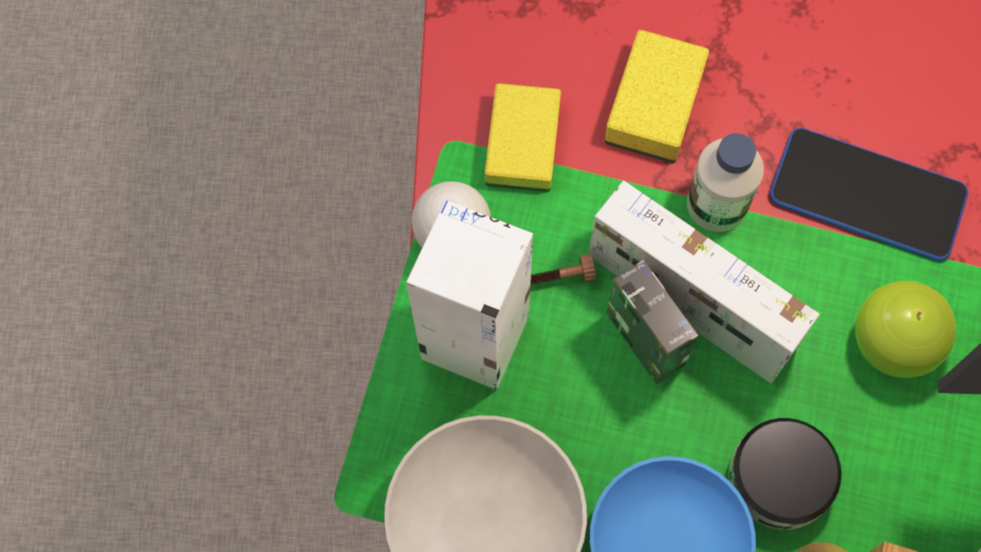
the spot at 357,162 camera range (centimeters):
224.8
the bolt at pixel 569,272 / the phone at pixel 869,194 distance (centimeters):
27.2
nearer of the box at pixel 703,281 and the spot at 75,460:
box at pixel 703,281
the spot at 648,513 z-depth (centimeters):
110.4
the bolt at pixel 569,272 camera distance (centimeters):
116.2
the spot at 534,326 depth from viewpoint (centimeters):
116.3
